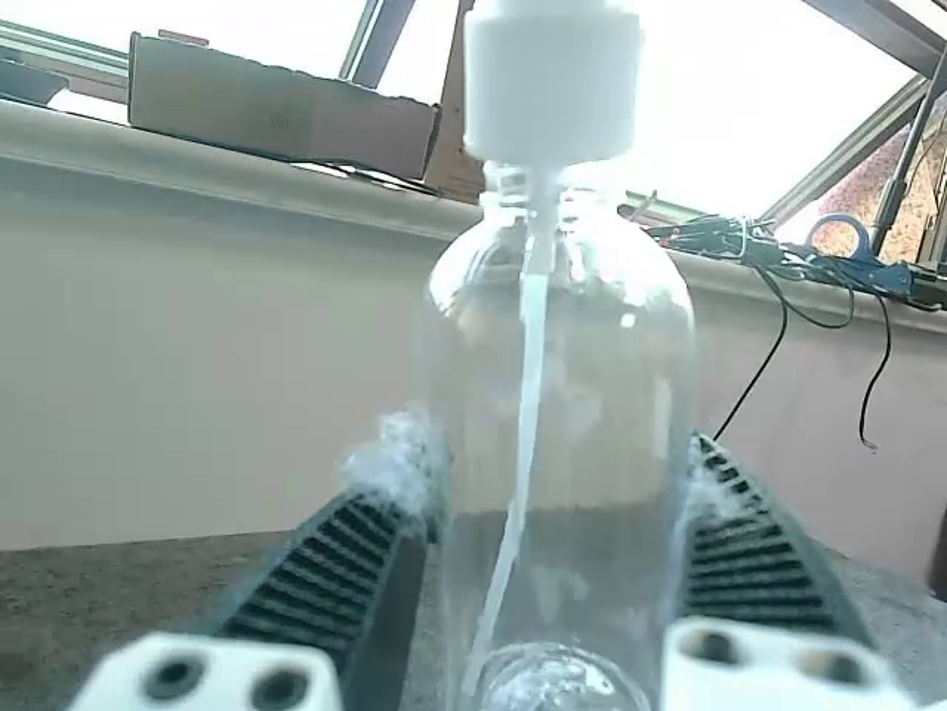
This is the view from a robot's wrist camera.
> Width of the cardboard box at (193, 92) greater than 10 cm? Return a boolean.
false
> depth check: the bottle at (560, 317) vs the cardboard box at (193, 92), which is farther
The cardboard box is further.
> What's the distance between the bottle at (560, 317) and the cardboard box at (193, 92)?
The distance is about 37 cm.
